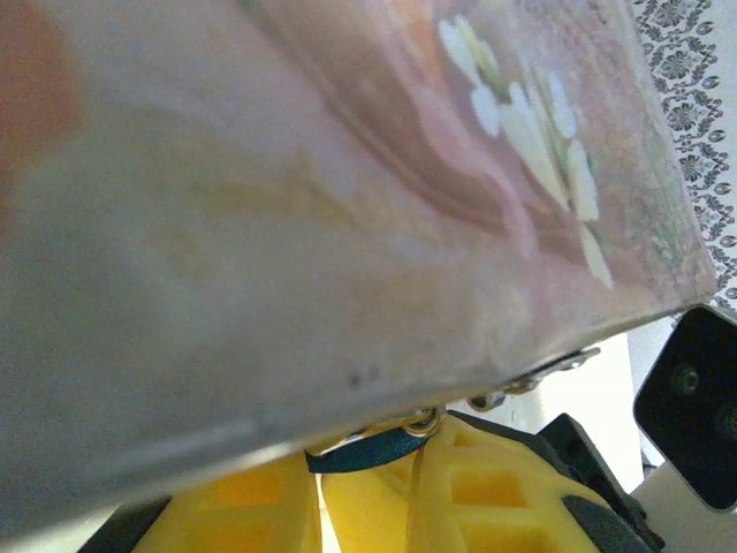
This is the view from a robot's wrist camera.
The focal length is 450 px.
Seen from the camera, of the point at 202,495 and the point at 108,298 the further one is the point at 202,495.
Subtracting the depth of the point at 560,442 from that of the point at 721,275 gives 36cm.
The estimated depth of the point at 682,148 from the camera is 52cm.
